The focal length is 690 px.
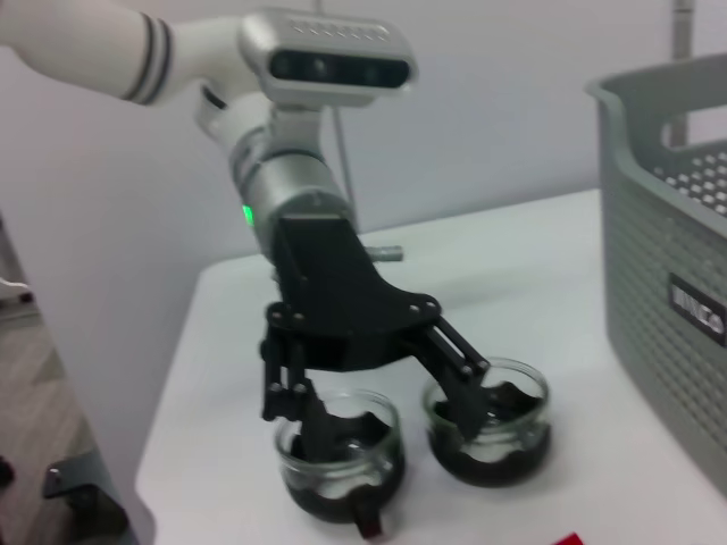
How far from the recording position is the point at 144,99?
0.47 meters

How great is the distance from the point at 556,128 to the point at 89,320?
1.982 feet

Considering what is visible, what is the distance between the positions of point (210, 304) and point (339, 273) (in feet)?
1.22

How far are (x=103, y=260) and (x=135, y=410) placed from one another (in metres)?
0.22

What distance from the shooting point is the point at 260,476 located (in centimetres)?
45.5

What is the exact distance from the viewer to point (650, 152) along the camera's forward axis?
1.638ft

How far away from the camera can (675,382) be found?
400 mm

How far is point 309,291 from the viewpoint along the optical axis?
0.36m

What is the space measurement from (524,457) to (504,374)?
0.07 m

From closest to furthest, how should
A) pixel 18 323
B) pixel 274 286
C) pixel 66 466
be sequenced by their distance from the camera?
pixel 274 286
pixel 66 466
pixel 18 323

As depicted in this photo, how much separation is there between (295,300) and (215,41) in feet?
0.70

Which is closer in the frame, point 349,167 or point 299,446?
point 299,446

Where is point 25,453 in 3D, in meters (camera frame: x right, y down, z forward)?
(-0.896, 0.463, 1.806)

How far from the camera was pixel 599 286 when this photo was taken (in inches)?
23.76

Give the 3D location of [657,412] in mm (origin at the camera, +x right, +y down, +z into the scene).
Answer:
(180, 86, 437)

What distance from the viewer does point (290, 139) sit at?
440 mm

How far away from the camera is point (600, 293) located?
1.945ft

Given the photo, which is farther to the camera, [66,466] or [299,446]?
[66,466]

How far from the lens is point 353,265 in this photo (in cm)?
37.8

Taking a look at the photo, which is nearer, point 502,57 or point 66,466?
point 502,57

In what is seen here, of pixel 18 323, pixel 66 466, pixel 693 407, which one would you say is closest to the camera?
pixel 693 407

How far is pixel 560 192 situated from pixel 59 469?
135.0 centimetres

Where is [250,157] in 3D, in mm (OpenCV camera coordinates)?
(-78, -77, 447)
